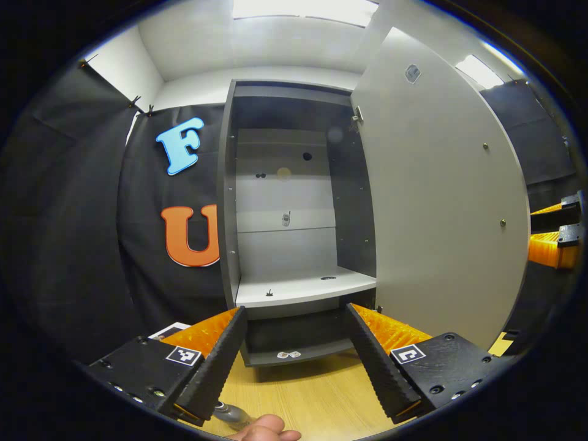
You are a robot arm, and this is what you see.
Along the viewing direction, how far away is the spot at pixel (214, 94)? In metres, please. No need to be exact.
0.91 m
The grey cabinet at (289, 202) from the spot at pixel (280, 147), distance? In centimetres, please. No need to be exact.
25 cm
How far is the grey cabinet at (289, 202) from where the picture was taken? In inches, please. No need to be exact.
26 in
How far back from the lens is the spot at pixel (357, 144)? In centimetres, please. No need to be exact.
50 cm
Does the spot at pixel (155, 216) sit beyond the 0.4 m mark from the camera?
yes
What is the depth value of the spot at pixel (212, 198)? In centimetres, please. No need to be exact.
78 cm
